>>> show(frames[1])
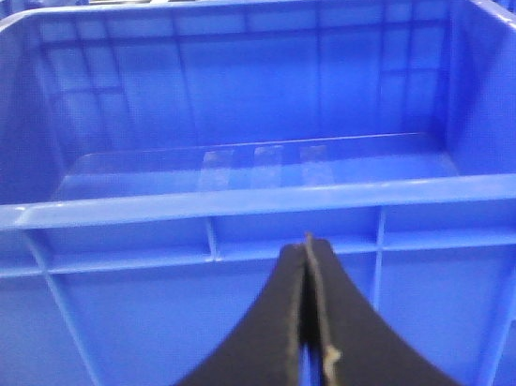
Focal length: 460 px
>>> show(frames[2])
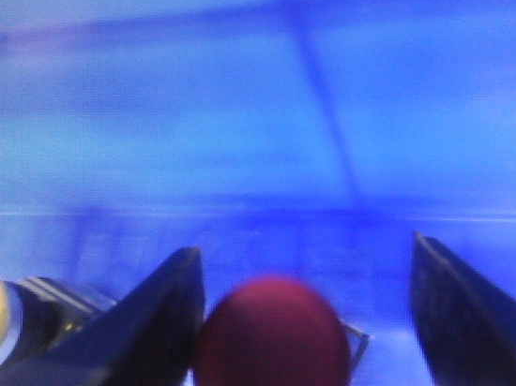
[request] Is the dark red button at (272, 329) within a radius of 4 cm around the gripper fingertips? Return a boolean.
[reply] True
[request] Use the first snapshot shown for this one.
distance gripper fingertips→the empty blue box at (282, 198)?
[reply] About 5.3 cm.
